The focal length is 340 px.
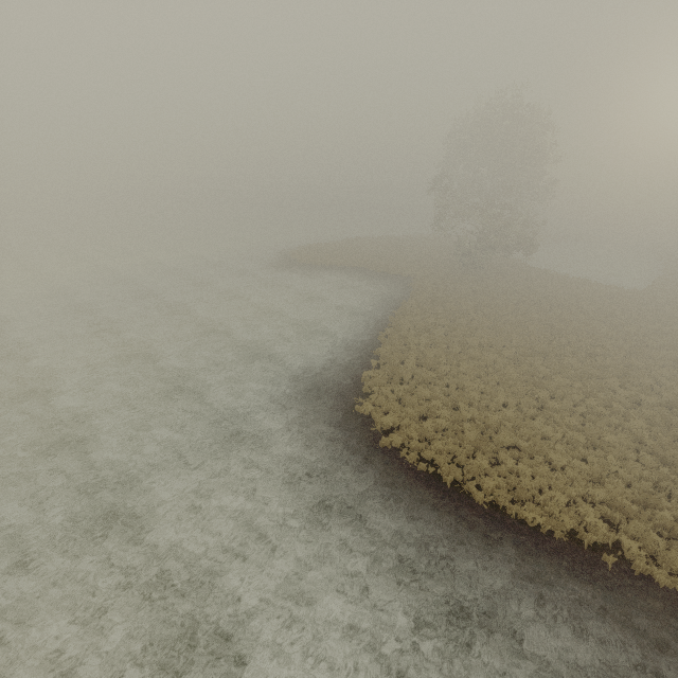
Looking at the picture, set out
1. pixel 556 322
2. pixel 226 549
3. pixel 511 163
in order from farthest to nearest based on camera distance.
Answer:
pixel 511 163 → pixel 556 322 → pixel 226 549

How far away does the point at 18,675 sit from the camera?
8023 millimetres

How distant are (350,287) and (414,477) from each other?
923 inches

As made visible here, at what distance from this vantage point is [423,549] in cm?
1091

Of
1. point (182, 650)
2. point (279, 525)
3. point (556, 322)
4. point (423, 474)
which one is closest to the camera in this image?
point (182, 650)

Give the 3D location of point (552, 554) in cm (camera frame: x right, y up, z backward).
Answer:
(685, -692, -1088)

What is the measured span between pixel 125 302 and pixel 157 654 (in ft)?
84.7

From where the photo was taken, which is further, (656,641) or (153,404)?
(153,404)

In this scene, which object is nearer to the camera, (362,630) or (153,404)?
(362,630)

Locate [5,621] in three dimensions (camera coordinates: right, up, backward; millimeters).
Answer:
(-8769, -7430, -8922)

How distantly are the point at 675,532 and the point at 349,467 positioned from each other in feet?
36.4

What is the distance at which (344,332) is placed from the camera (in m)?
24.9

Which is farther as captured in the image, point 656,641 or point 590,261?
point 590,261

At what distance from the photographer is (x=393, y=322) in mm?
25984

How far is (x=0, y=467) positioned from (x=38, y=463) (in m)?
1.28

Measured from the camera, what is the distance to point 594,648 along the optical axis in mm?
8820

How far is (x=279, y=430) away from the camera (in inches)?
608

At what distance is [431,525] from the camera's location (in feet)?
38.1
